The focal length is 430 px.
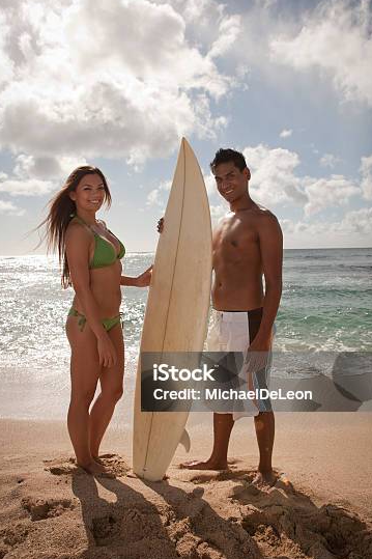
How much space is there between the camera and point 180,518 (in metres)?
2.11

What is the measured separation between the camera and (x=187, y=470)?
286 cm

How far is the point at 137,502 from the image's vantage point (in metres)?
2.19

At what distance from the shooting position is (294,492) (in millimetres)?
2460

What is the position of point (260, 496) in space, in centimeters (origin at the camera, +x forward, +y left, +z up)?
(238, -41, -119)

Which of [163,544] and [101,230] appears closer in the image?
[163,544]

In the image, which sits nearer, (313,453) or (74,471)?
(74,471)

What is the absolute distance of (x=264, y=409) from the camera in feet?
8.92

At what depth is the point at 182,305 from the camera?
286 cm

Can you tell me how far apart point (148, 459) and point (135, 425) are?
0.26m

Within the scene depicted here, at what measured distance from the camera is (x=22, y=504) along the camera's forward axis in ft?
7.03

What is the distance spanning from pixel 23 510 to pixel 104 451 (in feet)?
4.05

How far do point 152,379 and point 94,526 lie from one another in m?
1.00

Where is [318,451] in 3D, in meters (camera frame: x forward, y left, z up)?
(3.37, -1.04, -1.35)

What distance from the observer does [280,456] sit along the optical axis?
3.27 meters

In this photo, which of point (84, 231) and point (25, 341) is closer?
point (84, 231)

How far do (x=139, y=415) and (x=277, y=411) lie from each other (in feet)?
6.88

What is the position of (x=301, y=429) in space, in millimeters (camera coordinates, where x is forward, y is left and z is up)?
(3974, -1061, -1385)

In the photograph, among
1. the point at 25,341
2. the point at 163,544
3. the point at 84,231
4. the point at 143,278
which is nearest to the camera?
the point at 163,544

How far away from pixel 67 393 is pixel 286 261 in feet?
110

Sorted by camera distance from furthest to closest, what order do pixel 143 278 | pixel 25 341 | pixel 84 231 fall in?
pixel 25 341
pixel 143 278
pixel 84 231

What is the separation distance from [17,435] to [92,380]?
1.45 metres

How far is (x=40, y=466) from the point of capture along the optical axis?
2.71 meters
